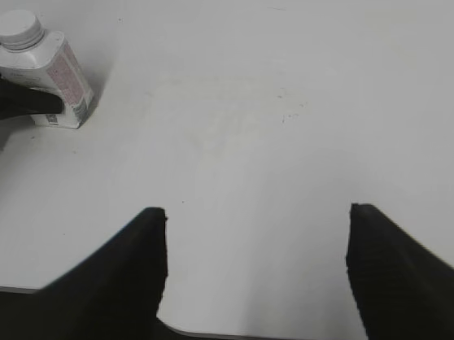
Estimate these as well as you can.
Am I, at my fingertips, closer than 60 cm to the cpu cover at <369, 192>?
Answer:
I don't see the cpu cover anywhere in the frame.
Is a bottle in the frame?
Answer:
Yep.
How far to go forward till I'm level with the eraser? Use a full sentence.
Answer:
The camera can't see the eraser from here.
